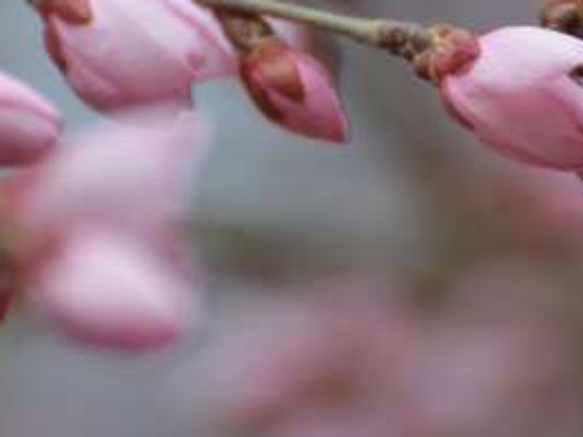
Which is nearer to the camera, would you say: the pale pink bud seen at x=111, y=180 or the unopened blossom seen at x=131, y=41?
the unopened blossom
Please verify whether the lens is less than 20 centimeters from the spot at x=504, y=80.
yes
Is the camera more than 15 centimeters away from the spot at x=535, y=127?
no
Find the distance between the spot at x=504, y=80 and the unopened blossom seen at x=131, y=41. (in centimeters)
2.3 centimeters
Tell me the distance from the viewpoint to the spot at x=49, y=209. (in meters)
0.150 meters
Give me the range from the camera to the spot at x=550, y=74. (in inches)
4.3 inches
